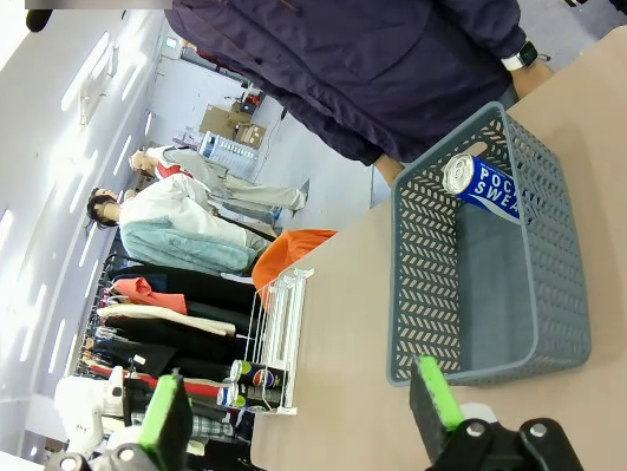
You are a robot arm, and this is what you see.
camera distance difference the spot at (424, 14) vs the spot at (549, 452) = 48 cm
the spot at (474, 460) z distance from camera = 8 cm
the spot at (481, 445) depth estimate = 9 cm
depth reading for the spot at (53, 466) = 8 cm
the spot at (540, 465) depth = 8 cm
the spot at (53, 466)–the spot at (481, 445) distance = 10 cm
camera-to-spot at (529, 455) distance = 8 cm
